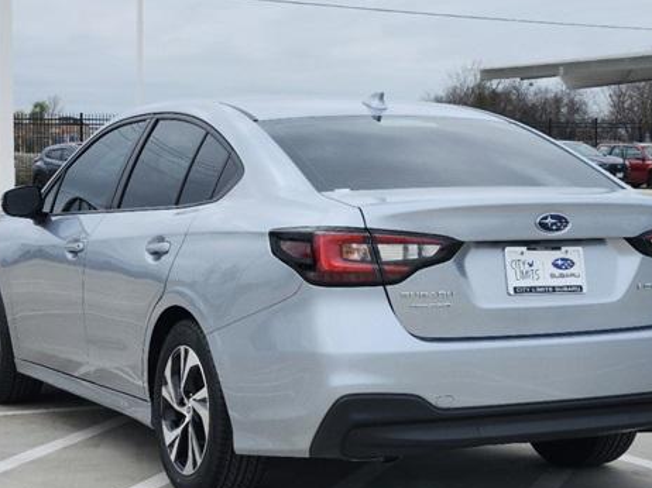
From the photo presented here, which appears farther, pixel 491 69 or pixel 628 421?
pixel 491 69

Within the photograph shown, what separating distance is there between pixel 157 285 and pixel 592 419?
185 centimetres

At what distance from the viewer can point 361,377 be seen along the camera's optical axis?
492cm

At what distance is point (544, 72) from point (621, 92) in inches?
1575

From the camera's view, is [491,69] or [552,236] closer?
[552,236]

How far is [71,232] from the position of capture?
23.0 feet

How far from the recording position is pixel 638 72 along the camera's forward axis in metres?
32.4

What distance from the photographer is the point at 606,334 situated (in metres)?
5.26

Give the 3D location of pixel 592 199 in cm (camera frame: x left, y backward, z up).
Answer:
(-99, -539, 17)

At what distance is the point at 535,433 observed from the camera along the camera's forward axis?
16.9 ft

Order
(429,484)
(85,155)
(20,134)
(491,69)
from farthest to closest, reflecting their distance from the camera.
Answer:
(20,134) → (491,69) → (85,155) → (429,484)

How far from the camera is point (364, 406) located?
4935 millimetres

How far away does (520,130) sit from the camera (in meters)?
6.53

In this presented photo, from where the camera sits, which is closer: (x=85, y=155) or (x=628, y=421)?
(x=628, y=421)

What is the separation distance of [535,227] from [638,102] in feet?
213

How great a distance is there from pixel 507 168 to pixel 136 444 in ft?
7.62

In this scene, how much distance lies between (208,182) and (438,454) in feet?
5.73

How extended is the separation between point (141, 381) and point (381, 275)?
1583 mm

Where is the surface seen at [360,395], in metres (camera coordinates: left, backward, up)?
(-0.12, -4.92, -0.52)

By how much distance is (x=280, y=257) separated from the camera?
5152mm

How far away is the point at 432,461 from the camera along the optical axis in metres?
6.54

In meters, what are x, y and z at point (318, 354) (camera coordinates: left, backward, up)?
(0.03, -4.95, -0.38)

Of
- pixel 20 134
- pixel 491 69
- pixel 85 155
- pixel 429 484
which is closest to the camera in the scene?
pixel 429 484
